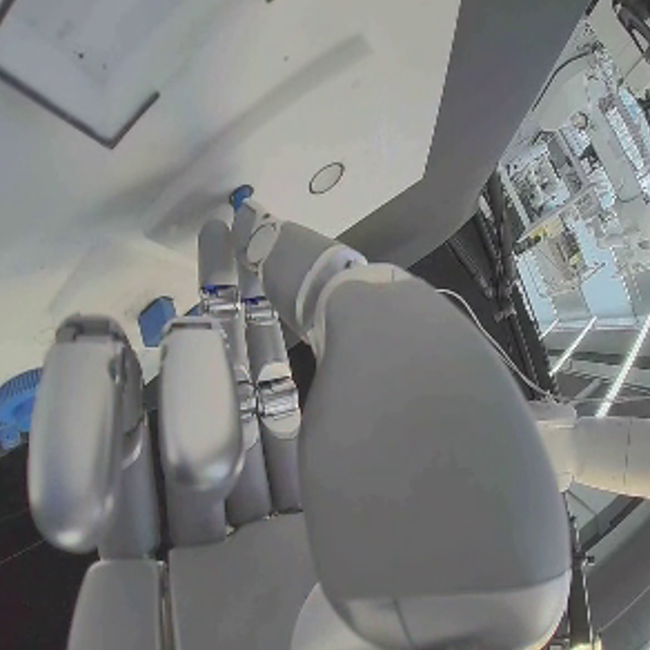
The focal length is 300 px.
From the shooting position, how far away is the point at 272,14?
0.07 metres

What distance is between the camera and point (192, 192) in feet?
0.38

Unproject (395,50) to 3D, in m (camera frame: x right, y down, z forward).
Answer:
(0.030, -0.094, 0.107)

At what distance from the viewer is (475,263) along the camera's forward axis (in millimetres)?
648

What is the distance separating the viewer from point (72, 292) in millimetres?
114

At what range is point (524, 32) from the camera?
0.13 metres

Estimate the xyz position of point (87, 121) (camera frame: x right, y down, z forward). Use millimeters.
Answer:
(-54, -38, 51)

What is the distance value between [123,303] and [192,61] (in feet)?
0.39

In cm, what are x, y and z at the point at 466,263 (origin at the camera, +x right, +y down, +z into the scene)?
(32.6, -11.4, 64.8)

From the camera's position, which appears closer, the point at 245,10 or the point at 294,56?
the point at 245,10

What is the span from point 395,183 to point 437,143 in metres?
0.04

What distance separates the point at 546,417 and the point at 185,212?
488mm

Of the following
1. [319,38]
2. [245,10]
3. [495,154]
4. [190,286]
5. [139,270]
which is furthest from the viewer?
[495,154]

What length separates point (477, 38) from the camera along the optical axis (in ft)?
0.40

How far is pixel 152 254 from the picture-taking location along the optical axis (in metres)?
0.13

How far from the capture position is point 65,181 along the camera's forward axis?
0.07 m

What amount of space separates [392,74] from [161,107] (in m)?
0.10

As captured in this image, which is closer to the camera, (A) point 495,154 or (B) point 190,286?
(B) point 190,286

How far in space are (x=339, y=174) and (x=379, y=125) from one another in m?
0.03

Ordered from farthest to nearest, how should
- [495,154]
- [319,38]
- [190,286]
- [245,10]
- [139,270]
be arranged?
1. [495,154]
2. [190,286]
3. [139,270]
4. [319,38]
5. [245,10]

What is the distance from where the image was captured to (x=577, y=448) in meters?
0.34

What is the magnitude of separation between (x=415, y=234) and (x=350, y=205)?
237mm
